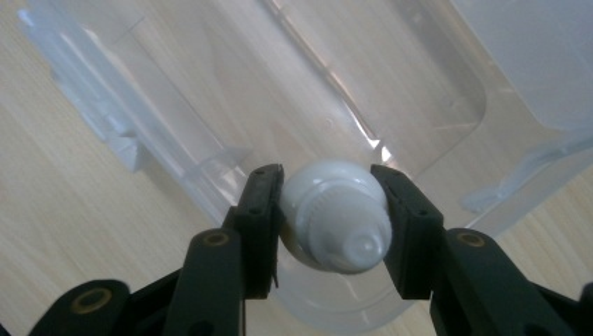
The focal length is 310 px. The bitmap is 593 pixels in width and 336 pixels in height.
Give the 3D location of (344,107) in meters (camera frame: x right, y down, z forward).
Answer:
(0.036, -0.044, 0.222)

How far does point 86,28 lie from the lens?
0.215 metres

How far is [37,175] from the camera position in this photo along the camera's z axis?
222mm

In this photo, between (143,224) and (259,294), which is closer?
(259,294)

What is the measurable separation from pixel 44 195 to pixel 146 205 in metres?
0.075

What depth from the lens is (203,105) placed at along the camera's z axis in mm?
220

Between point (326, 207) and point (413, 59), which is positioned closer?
point (326, 207)

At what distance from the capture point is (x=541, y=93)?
0.736 ft

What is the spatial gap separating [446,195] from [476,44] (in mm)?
113

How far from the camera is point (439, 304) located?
7.0 centimetres

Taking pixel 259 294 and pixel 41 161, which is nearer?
pixel 259 294

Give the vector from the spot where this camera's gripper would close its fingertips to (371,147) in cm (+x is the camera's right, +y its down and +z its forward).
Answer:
(4.7, -2.1, 11.2)

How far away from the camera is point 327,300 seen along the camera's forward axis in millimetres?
233

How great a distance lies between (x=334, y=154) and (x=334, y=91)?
0.150 ft

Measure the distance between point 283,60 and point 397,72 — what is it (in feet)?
0.275

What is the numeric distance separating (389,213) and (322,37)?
16.9 centimetres

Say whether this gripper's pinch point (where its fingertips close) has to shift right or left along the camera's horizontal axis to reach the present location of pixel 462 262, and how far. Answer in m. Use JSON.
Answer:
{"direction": "right", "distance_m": 0.025}

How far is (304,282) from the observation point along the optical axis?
23.1cm

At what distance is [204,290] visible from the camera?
55 mm

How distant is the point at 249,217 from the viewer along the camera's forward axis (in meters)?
0.075

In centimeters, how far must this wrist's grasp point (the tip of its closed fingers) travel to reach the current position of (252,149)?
12.0

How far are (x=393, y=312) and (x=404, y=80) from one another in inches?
6.95

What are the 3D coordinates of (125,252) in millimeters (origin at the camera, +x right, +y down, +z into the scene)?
(-128, 64, 227)

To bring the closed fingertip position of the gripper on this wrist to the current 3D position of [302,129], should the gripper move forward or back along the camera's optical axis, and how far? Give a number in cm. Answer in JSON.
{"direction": "forward", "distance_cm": 11.1}

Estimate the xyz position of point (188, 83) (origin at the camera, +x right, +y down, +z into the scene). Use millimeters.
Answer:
(-78, -61, 219)
